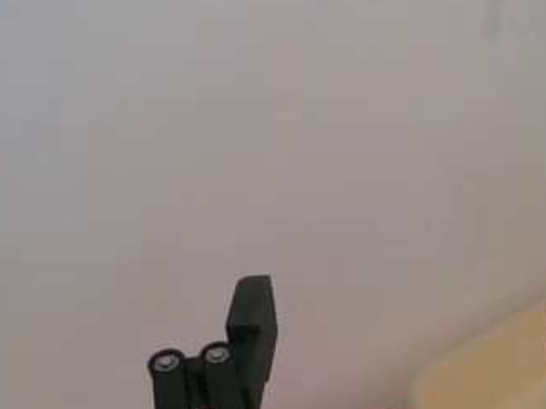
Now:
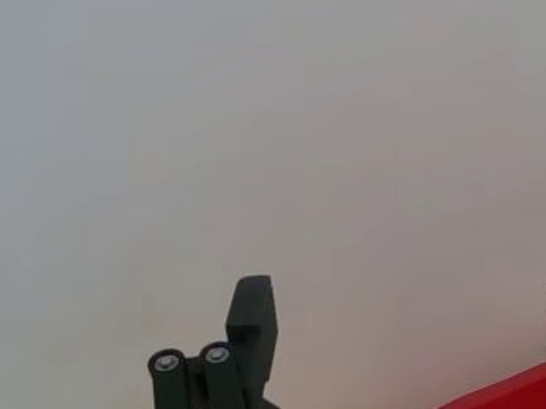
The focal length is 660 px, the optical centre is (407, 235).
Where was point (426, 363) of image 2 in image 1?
out of view
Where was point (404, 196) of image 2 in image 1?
[77, 270]
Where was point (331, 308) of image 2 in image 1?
out of view
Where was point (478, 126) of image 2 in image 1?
[178, 178]
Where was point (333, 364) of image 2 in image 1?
out of view
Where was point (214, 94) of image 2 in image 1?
out of view
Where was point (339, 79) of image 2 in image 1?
out of view
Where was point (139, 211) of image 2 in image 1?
out of view
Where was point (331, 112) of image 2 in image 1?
out of view
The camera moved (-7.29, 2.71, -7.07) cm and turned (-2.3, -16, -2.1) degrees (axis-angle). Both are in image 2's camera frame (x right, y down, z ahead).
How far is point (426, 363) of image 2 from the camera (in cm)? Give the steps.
In image 1: out of view, so can't triangulate
Estimated depth ~ 51.3 cm
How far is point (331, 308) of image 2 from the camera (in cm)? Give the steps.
In image 1: out of view, so can't triangulate
Estimated depth ~ 45.6 cm
